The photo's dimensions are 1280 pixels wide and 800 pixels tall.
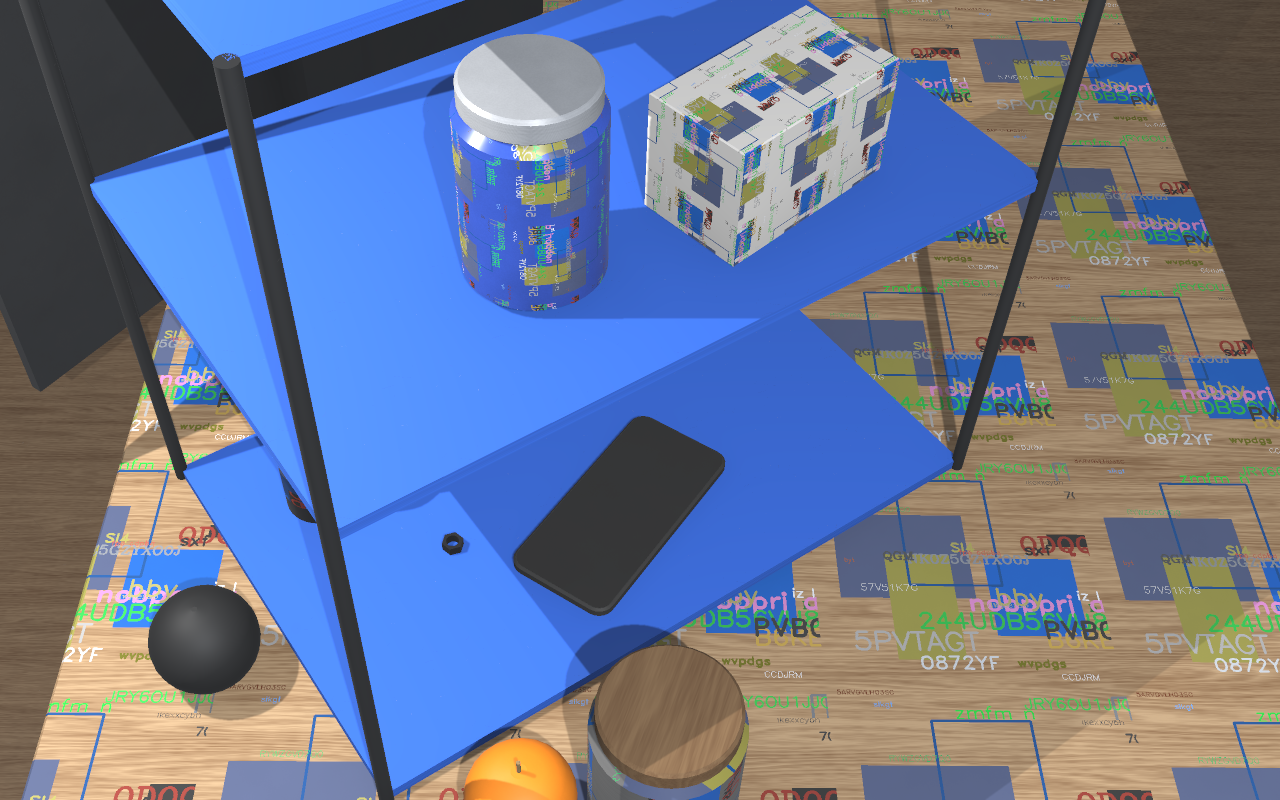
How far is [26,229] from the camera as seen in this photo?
34.56 inches

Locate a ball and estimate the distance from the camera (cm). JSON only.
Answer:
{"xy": [204, 639], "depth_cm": 87.0}

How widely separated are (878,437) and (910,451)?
25 mm

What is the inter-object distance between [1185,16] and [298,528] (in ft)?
7.639

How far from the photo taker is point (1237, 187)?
95.88 inches

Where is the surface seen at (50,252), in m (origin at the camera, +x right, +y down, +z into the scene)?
(-0.364, -0.091, 0.902)

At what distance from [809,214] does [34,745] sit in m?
1.286

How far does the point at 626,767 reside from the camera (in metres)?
0.769

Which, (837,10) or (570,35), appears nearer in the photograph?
(570,35)

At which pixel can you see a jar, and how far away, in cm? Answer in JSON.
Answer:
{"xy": [532, 170], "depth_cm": 69.1}

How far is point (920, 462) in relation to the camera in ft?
3.429

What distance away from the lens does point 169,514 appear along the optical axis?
100.5cm

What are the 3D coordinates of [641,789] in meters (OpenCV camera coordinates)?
(0.001, 0.207, 0.775)

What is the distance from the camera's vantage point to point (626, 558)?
3.188 ft

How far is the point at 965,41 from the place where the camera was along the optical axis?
1407mm

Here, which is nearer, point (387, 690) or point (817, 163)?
point (817, 163)

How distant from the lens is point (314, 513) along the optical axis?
2.150 ft

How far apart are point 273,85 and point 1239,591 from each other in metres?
0.744

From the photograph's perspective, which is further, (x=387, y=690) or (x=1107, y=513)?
(x=1107, y=513)
